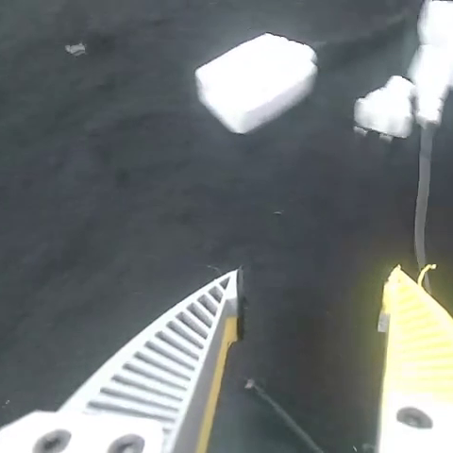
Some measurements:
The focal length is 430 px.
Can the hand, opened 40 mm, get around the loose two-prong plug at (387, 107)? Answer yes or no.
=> Yes
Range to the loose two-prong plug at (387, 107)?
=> Approx. 0.220 m
